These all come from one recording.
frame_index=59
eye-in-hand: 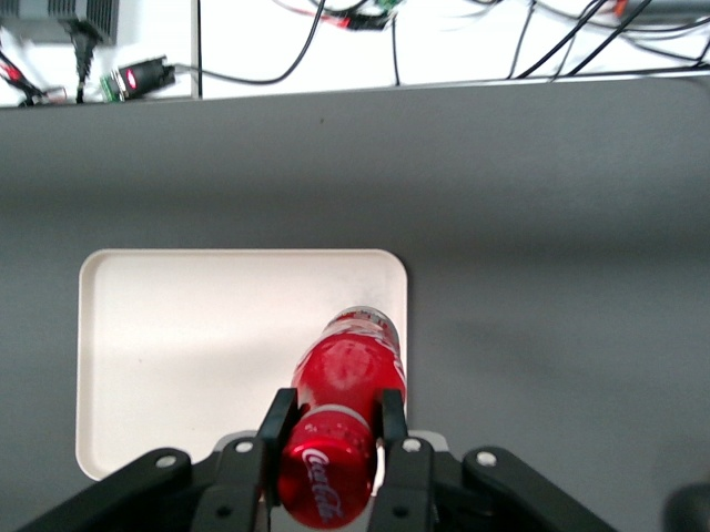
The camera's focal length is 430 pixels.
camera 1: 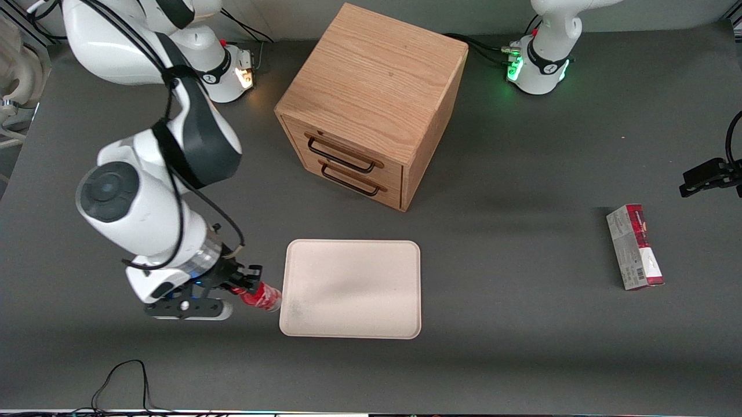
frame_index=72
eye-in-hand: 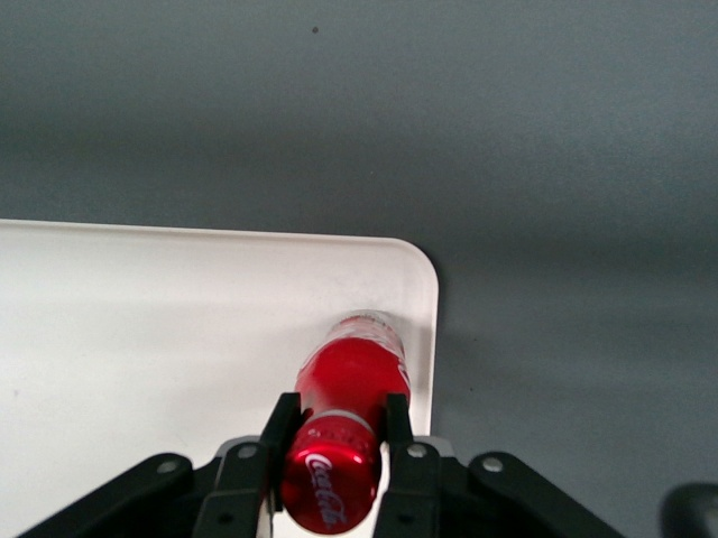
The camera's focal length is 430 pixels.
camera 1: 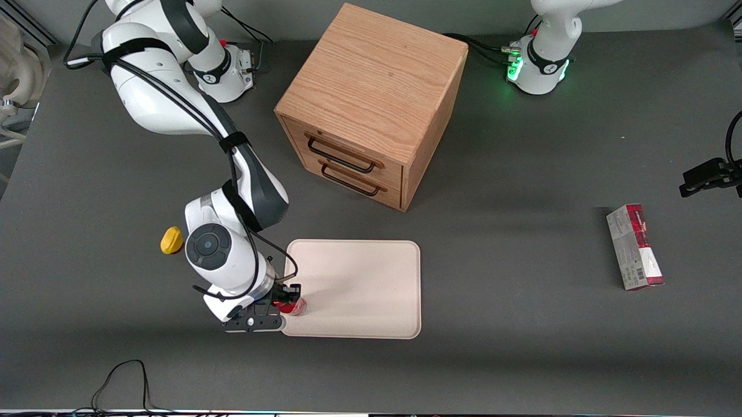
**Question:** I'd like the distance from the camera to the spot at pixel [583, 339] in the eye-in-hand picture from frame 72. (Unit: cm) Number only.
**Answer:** 30.2

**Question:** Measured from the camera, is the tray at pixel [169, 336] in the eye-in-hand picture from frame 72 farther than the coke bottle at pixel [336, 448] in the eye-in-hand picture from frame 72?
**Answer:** Yes.

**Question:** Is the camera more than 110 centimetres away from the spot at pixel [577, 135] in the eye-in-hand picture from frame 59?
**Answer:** No.

